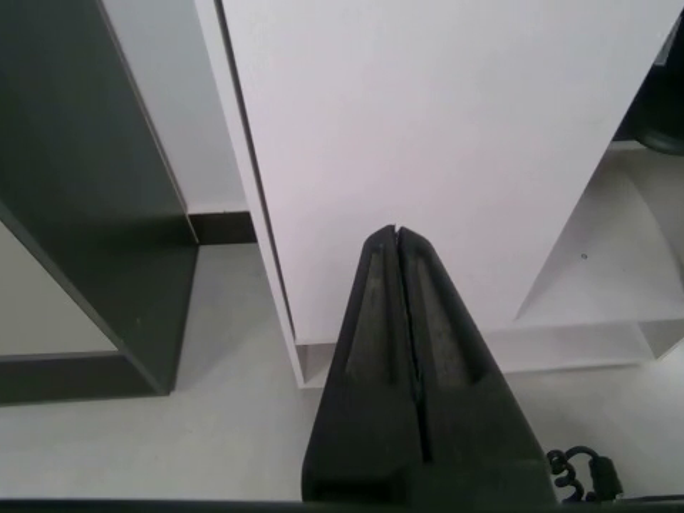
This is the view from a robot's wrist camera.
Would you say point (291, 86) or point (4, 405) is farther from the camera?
Point (4, 405)
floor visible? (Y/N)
Y
